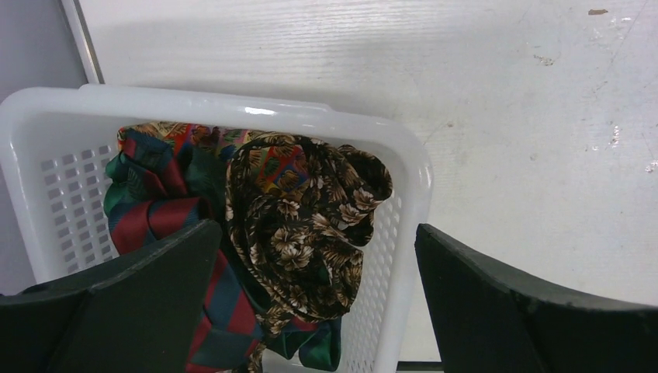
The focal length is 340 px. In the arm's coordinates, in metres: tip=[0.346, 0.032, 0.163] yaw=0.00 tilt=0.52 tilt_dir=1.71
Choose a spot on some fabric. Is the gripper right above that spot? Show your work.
Fabric: pixel (307, 188)
Where the gripper would land: (330, 172)
Gap right in the image ≈ -0.018 m
Gap up in the image ≈ -0.018 m
Image right, in the arm's axes = (cos(yaw), sin(yaw)) = (cos(0.00), sin(0.00)) = (1.000, 0.000)
Image up, in the arm's axes = (-sin(yaw), cos(yaw)) = (0.000, 1.000)
Move = gap right × image right + gap up × image up = -0.018 × (1.000, 0.000) + (-0.018) × (0.000, 1.000) = (-0.018, -0.018) m
Target = tip + move = (0.346, 0.032) + (-0.018, -0.018) = (0.328, 0.014) m
Distance to move = √((-0.018)² + (-0.018)²) = 0.025 m
Lined up (within 0.02 m)? 0.025 ≥ 0.02, so no
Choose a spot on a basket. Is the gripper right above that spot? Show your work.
Basket: pixel (60, 123)
Where the gripper would land: (330, 172)
Gap right in the image ≈ -0.174 m
Gap up in the image ≈ 0.033 m
Image right, in the arm's axes = (cos(yaw), sin(yaw)) = (cos(0.00), sin(0.00)) = (1.000, 0.000)
Image up, in the arm's axes = (-sin(yaw), cos(yaw)) = (0.000, 1.000)
Move = gap right × image right + gap up × image up = -0.174 × (1.000, 0.000) + 0.033 × (0.000, 1.000) = (-0.174, 0.033) m
Target = tip + move = (0.346, 0.032) + (-0.174, 0.033) = (0.172, 0.065) m
Distance to move = √((-0.174)² + 0.033²) = 0.177 m
Lined up (within 0.02 m)? 0.177 ≥ 0.02, so no
